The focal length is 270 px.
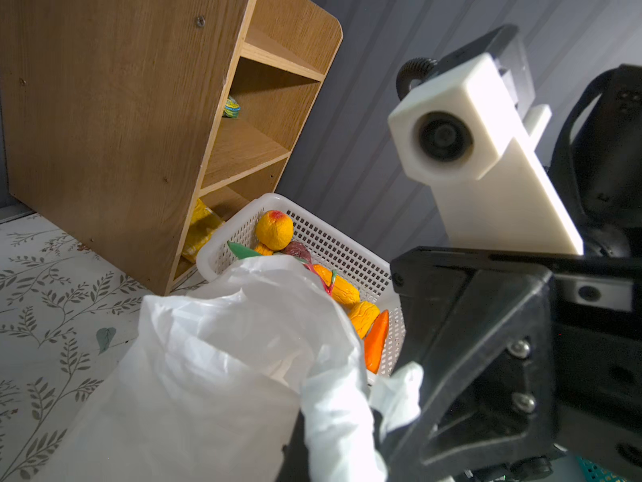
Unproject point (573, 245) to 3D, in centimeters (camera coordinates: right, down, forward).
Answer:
(9.7, 0.2, 10.4)

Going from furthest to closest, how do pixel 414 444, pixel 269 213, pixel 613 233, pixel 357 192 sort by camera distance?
pixel 357 192, pixel 269 213, pixel 613 233, pixel 414 444

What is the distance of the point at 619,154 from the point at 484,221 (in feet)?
0.266

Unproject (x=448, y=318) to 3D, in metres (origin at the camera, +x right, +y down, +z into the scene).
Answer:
(0.046, 0.026, 0.099)

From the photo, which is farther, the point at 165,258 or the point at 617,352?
the point at 165,258

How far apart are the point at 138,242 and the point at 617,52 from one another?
2.498ft

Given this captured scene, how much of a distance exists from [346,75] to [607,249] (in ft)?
1.701

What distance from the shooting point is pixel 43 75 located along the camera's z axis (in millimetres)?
294

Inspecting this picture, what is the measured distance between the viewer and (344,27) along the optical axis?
1.679 feet

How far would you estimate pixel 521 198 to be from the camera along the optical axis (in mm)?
103

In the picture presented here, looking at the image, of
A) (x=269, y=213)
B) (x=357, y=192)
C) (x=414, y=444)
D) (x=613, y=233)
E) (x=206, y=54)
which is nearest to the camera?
(x=414, y=444)

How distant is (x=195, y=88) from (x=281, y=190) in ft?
1.394

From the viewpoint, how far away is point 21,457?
227mm

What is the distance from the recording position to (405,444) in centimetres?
8.0

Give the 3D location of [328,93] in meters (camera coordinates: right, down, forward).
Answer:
(0.014, -0.286, 0.564)

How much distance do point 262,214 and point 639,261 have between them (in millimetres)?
462

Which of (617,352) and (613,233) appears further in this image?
(613,233)

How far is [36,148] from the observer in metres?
0.338

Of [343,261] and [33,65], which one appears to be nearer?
[33,65]

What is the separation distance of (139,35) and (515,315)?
0.351m

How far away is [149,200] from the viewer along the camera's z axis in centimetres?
32.4

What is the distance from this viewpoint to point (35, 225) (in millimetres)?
372

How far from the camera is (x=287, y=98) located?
53.7 cm

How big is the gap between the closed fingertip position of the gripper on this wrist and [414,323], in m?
0.045

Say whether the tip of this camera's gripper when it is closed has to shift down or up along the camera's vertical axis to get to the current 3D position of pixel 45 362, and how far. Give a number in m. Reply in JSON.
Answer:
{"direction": "down", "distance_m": 0.067}

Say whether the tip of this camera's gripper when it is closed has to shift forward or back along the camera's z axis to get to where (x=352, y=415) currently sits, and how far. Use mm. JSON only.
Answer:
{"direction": "back", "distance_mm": 21}

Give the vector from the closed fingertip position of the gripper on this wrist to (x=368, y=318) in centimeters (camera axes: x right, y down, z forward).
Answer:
(8.9, 8.2, 40.6)
